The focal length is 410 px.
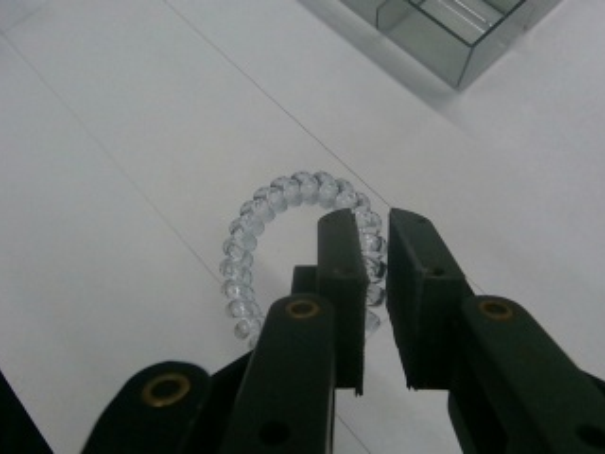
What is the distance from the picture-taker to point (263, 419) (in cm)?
5.1

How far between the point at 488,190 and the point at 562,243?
0.150 ft

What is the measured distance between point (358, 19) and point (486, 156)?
118 mm

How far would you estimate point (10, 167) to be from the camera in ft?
0.831

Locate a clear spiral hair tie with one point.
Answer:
[258, 222]

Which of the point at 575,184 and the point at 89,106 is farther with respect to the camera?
the point at 89,106

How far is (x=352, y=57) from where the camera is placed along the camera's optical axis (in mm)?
248

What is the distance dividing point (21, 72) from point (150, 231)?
0.145m

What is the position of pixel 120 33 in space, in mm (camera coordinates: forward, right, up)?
(275, -118, 126)

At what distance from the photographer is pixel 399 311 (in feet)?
0.296

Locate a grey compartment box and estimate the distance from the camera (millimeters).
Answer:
(447, 33), 196 millimeters

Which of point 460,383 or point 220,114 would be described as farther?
point 220,114

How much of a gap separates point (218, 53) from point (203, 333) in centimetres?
17.0

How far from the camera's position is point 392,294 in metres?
0.098

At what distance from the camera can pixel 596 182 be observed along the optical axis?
209mm

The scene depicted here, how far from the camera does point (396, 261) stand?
9.5cm

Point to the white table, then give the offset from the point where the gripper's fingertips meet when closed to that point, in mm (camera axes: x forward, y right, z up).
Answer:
(74, 190), offset (133, -147, 30)

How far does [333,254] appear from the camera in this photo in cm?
8.7

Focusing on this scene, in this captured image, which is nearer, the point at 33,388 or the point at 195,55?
the point at 33,388

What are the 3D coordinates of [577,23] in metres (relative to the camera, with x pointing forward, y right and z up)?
(0.238, 0.168, 0.124)
